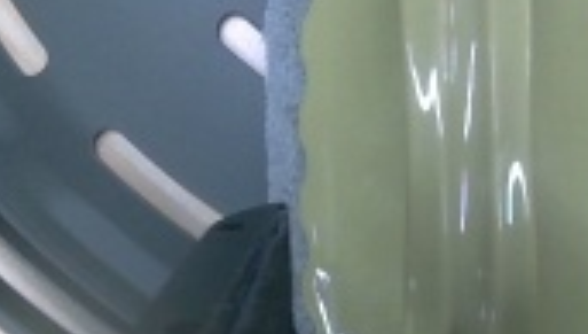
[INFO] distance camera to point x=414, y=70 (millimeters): 128
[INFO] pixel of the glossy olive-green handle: x=465, y=146
